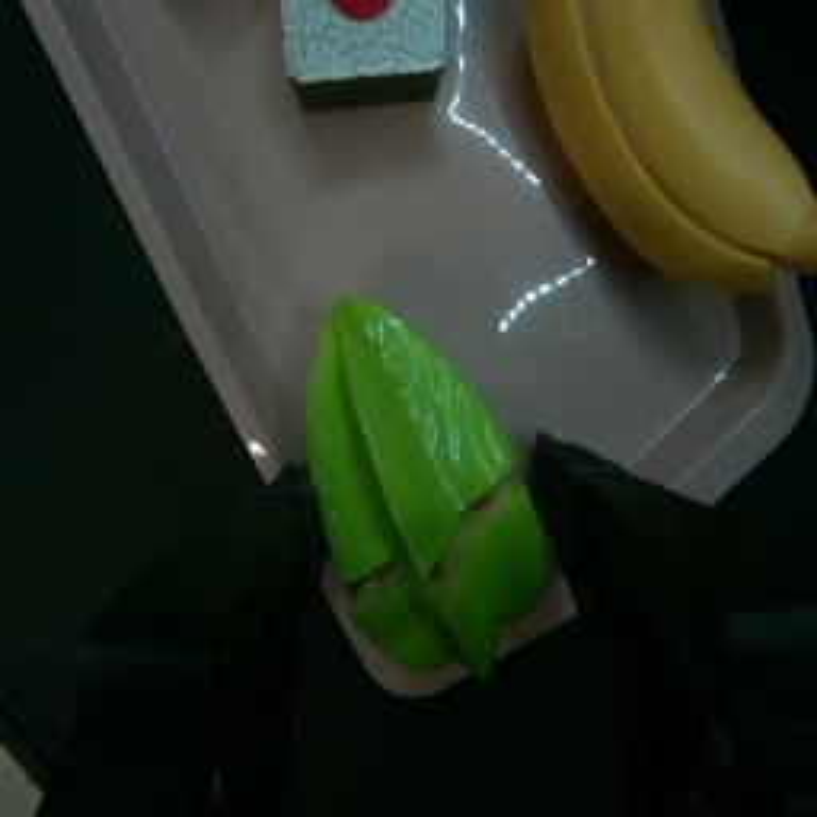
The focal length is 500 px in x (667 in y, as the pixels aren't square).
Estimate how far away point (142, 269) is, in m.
0.146
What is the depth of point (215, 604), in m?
0.077
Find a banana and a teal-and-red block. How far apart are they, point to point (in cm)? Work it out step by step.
Banana: at (655, 145), depth ≈ 11.8 cm
Teal-and-red block: at (352, 39), depth ≈ 12.2 cm
Difference across the image ≈ 7.5 cm
Depth difference = 12.2 - 11.8 = 0.4 cm
Distance = sqrt(difference across the image^2 + depth difference^2) = sqrt(7.5^2 + 0.4^2) = 7.5 cm
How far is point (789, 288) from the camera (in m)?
0.143
